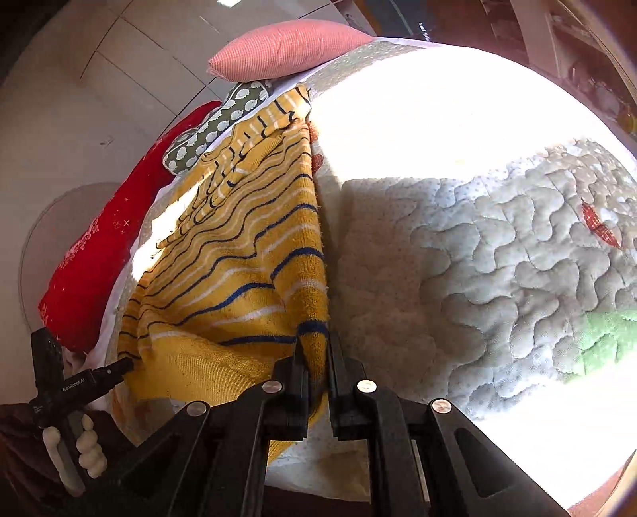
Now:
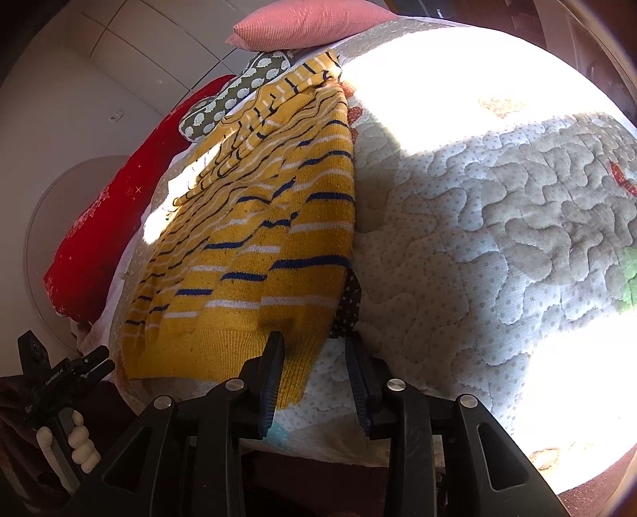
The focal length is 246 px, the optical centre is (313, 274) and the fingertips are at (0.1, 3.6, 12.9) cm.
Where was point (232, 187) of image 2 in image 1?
[207, 236]
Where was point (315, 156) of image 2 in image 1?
[282, 212]
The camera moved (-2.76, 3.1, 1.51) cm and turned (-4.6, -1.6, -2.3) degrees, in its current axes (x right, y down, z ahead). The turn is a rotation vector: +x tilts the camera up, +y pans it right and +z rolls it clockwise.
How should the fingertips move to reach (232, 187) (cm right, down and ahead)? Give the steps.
Match in image 1: (207, 236)
Lens distortion: too large to triangulate
Depth: about 26.2 cm
Right of the camera: about -9.5 cm
Down from the camera: about -10.2 cm
Offset = (right, down, depth) - fingertips = (-9.5, -10.2, 26.2) - (0.1, 3.6, 12.9) = (-9.6, -13.8, 13.3) cm
Between the fingers? no
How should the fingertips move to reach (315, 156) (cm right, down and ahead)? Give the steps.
Match in image 1: (282, 212)
Lens distortion: too large to triangulate
Depth: about 17.5 cm
Right of the camera: about 0.1 cm
Down from the camera: about -9.1 cm
Offset = (right, down, depth) - fingertips = (0.1, -9.1, 17.5) - (0.1, 3.6, 12.9) = (0.0, -12.7, 4.6) cm
Between the fingers? no
